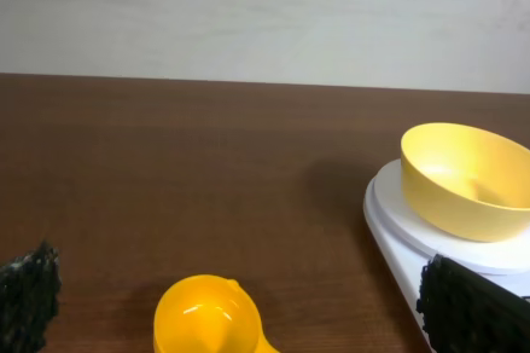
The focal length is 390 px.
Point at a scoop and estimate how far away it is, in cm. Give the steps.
Position in the image: (207, 316)
Edge pixels: (155, 313), (258, 313)
Span in the image = 258 − 155 = 103 px
Physical span ≈ 6.3 cm
Distance from the camera = focal length × physical span / span in the image = 390 × 6.3 / 103 = 23.9 cm
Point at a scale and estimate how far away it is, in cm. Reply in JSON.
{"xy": [524, 262], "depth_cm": 29.0}
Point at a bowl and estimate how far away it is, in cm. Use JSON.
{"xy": [481, 185], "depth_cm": 35.5}
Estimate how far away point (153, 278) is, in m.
0.29
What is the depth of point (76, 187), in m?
0.37
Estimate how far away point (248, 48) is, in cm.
60.4
